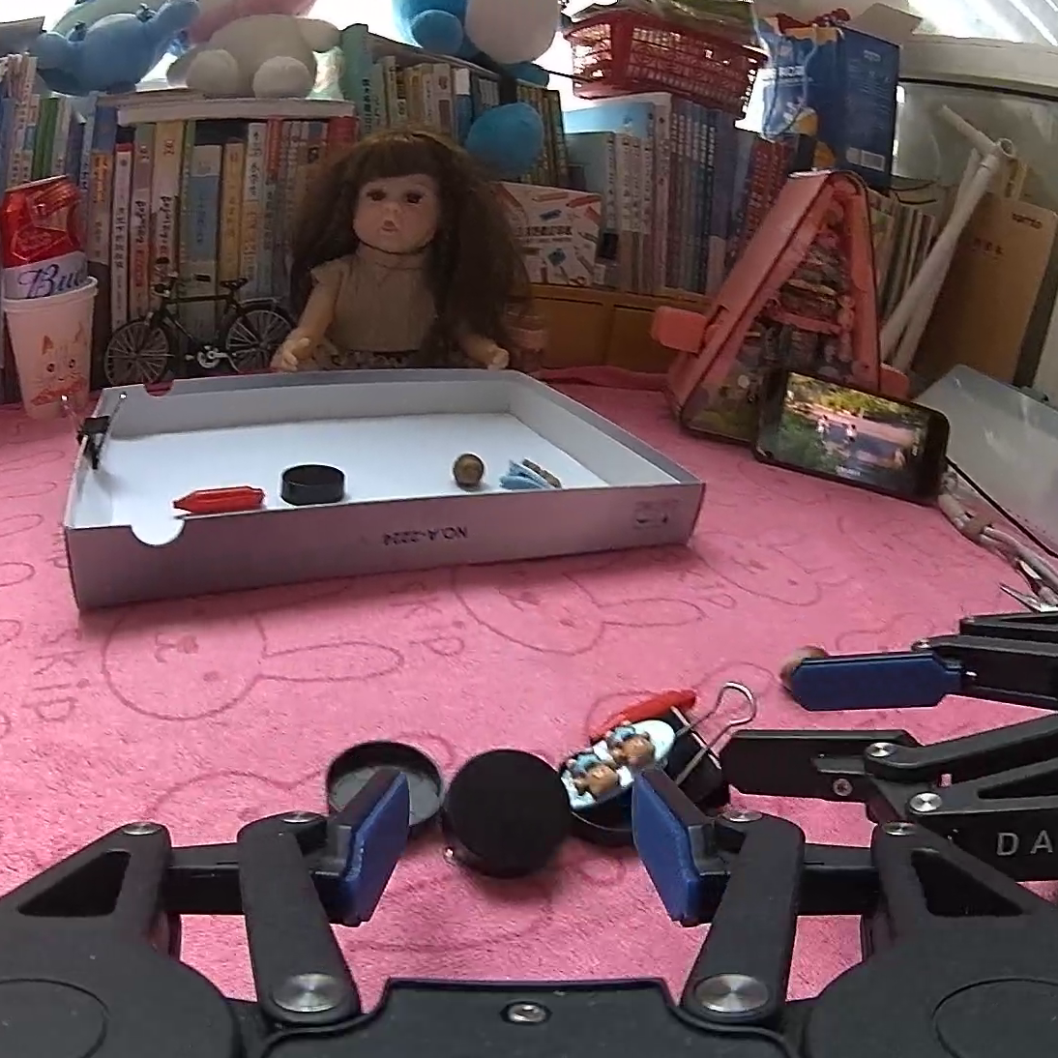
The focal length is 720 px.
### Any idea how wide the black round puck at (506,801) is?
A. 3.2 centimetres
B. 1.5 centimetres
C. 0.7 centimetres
A. 3.2 centimetres

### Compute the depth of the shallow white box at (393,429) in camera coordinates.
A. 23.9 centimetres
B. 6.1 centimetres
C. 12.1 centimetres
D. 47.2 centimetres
D. 47.2 centimetres

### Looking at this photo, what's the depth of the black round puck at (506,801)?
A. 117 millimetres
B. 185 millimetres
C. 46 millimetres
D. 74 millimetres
B. 185 millimetres

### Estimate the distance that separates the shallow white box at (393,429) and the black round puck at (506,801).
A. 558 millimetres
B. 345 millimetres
B. 345 millimetres

